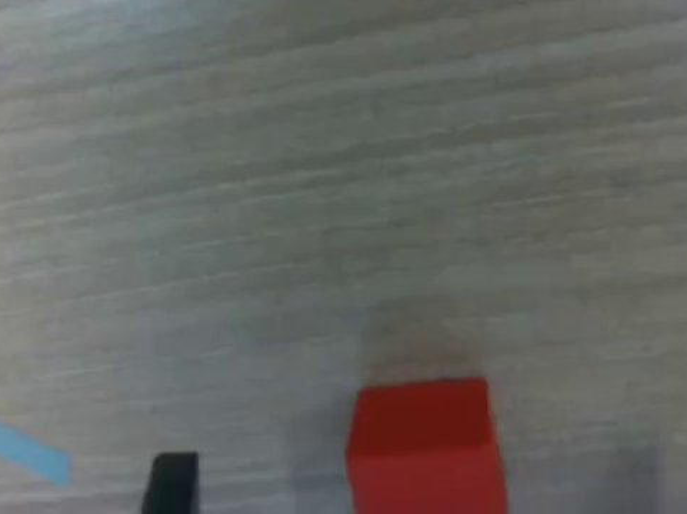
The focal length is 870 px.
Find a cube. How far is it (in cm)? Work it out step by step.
Location: (424, 443)
Endpoints: (349, 446), (497, 446)
Span in pixels = 497 − 349 = 148 px
Actual span ≈ 2.5 cm
Distance = focal length × actual span ÷ span in pixels = 870 × 2.5 ÷ 148 = 14.7 cm
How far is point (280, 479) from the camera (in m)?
0.184
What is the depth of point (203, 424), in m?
0.184
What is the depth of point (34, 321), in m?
0.186
